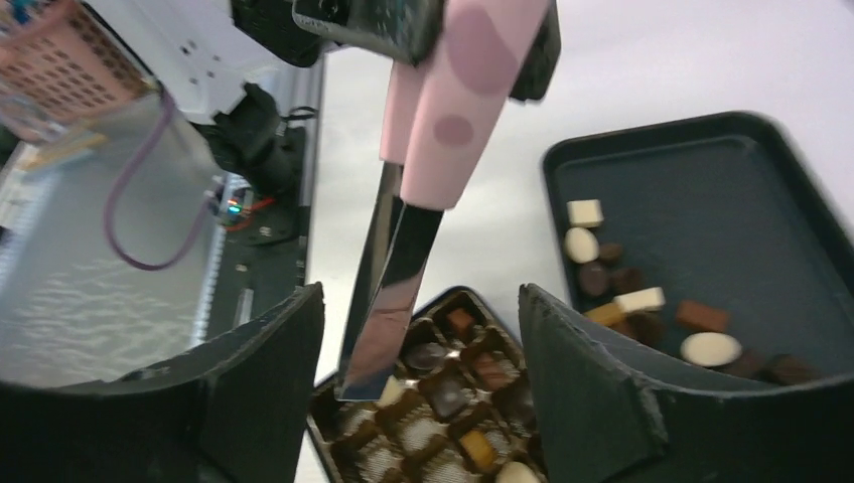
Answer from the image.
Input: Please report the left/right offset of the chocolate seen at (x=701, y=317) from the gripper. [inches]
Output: Maybe 9.4 inches to the right.
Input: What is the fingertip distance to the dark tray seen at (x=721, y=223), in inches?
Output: 15.9 inches from the fingertips.
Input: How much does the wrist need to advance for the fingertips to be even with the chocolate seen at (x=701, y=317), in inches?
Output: Roughly 4.0 inches.
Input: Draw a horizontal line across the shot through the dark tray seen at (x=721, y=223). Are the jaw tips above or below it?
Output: In the shot, the jaw tips are below the dark tray seen at (x=721, y=223).
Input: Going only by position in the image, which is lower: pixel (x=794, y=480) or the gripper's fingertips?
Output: Pixel (x=794, y=480) is lower in the image.
